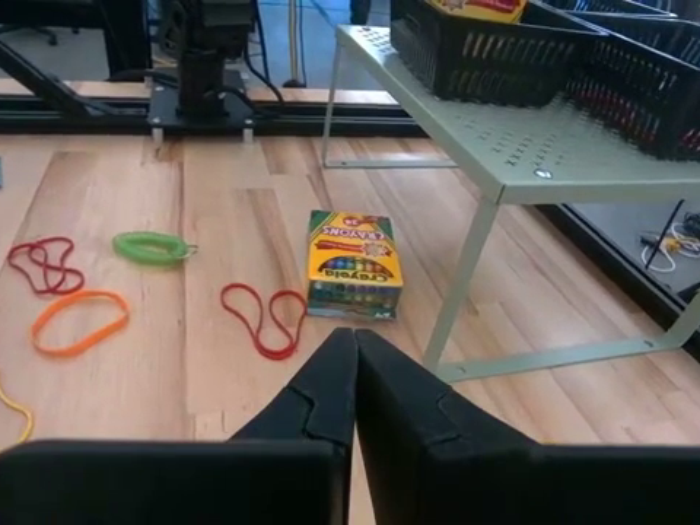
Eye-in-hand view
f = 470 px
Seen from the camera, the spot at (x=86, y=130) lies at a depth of 53 centimetres.
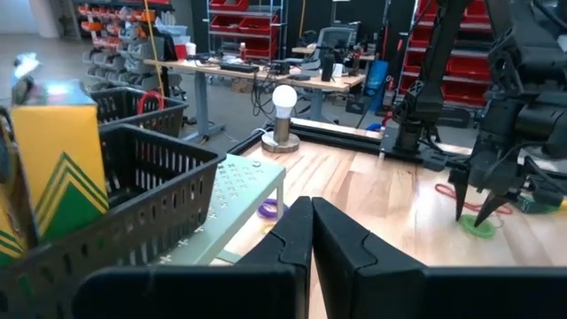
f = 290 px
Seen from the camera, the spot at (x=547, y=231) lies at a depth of 47 centimetres.
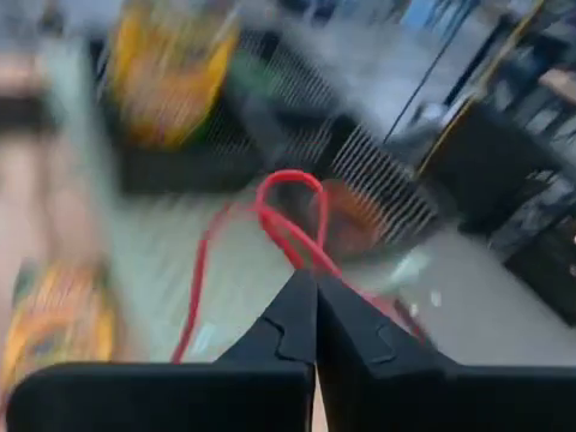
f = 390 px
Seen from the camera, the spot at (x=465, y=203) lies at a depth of 223 centimetres.
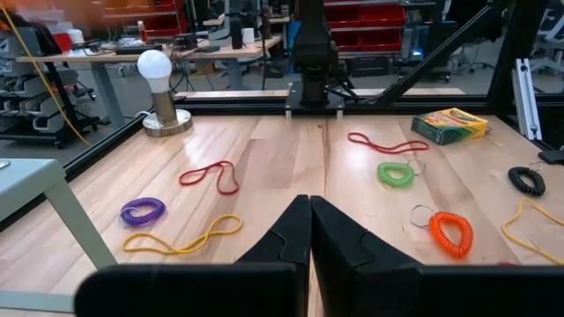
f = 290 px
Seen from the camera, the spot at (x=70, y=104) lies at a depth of 242 centimetres.
